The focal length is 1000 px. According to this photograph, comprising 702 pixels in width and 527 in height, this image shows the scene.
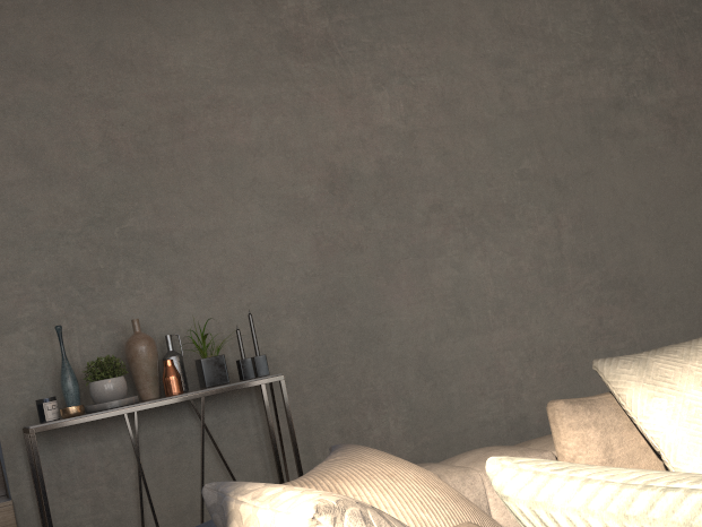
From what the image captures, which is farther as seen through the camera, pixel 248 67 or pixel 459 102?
pixel 459 102

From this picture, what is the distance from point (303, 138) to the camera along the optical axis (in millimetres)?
4891

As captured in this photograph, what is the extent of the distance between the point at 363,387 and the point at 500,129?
1571mm

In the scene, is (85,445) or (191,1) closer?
(85,445)

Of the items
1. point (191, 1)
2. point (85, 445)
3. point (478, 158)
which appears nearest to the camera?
point (85, 445)

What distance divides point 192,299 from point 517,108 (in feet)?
6.76

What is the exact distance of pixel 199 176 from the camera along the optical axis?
15.3 ft

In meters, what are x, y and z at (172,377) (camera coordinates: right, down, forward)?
(-0.76, 0.48, 4.20)

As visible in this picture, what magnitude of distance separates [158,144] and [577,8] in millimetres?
2510

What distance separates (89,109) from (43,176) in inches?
15.0

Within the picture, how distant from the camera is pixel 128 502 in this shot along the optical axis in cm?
431

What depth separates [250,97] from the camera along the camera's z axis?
4.81 meters

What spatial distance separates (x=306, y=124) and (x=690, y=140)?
233 cm

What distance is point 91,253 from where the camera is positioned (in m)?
4.40

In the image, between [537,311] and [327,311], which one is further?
[537,311]

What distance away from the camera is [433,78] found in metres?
5.23

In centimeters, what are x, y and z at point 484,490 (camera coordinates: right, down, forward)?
(31, 52, 228)

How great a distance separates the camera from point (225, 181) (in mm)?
4701

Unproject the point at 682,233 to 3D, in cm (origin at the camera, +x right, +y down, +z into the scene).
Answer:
(185, -16, 573)

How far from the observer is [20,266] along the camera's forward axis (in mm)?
4278

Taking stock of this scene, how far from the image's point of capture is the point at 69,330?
4.32 metres

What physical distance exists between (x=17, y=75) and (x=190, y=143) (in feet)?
2.68

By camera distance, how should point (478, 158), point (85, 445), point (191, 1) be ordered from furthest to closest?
point (478, 158) > point (191, 1) > point (85, 445)
